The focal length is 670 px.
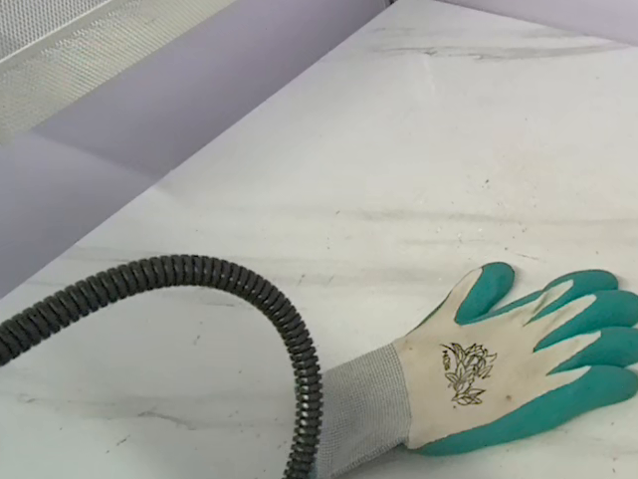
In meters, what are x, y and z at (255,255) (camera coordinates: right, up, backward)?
(-0.045, -0.013, -0.579)

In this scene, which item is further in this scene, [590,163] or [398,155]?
[398,155]

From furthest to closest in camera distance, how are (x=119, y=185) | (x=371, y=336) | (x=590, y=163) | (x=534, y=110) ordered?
(x=119, y=185)
(x=534, y=110)
(x=590, y=163)
(x=371, y=336)

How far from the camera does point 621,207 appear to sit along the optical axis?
47.0 centimetres

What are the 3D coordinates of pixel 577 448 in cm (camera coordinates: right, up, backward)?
(14.9, -11.2, -35.7)

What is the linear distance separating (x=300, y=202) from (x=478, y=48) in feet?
0.83

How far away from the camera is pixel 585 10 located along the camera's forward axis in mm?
657

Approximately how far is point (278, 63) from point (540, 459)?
0.56m

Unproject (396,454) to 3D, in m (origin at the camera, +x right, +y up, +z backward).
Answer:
(0.049, -0.122, -0.401)

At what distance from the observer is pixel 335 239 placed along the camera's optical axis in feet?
1.83

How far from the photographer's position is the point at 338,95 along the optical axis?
2.341 ft

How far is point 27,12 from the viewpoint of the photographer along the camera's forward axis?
61.3 centimetres

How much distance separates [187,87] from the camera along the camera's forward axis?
74.1 centimetres

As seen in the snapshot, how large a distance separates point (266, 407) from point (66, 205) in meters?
0.34

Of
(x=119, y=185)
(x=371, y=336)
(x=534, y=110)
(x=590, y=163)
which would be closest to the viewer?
(x=371, y=336)

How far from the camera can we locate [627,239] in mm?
448

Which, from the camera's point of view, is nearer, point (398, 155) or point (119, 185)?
point (398, 155)

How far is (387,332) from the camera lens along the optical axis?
18.53 inches

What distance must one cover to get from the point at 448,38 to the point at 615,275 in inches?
14.90

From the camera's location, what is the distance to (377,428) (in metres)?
0.41

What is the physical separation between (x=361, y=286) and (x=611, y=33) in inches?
14.91

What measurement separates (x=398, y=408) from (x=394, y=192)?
212 mm

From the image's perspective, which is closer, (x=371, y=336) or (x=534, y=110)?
(x=371, y=336)
